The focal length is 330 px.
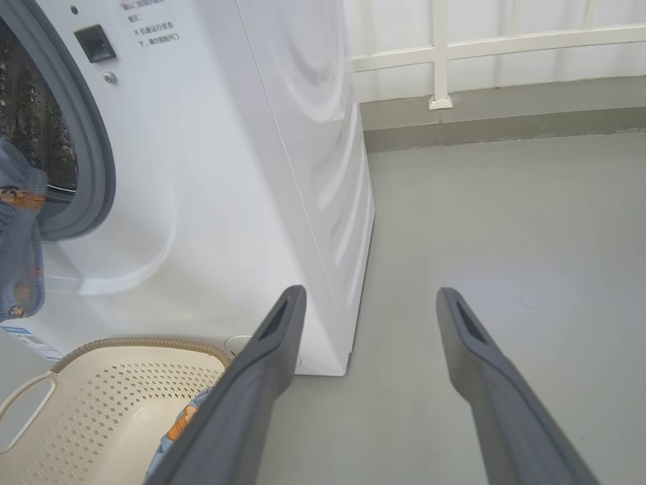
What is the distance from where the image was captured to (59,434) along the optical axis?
42.7 centimetres

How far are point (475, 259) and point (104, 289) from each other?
0.511 meters

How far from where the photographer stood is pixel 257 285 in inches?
12.72

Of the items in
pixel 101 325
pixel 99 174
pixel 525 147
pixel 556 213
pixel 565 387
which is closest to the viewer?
pixel 99 174

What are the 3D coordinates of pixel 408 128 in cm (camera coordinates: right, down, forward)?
(20.2, -27.0, 76.5)

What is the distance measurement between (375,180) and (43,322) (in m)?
0.620

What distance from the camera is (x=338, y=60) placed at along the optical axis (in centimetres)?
41.3

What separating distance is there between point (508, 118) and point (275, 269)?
686mm

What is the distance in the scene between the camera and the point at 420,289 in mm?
507

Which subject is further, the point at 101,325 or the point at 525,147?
the point at 525,147

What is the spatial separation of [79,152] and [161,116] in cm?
11.3

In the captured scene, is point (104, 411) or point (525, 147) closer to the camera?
point (104, 411)

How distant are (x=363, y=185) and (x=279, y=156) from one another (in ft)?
1.020

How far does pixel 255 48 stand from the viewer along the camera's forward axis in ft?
0.733

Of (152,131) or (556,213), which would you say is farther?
(556,213)

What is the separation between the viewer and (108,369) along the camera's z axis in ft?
1.528

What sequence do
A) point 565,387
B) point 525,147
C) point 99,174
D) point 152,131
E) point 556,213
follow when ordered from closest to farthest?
point 152,131, point 99,174, point 565,387, point 556,213, point 525,147

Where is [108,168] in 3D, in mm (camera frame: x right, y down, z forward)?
(-179, -62, 296)

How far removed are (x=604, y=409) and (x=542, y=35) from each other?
0.750 metres

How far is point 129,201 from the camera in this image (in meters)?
0.314

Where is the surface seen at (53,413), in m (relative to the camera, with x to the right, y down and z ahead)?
(-0.323, 0.206, 0.420)

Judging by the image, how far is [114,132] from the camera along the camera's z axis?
10.52 inches

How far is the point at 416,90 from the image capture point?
837mm
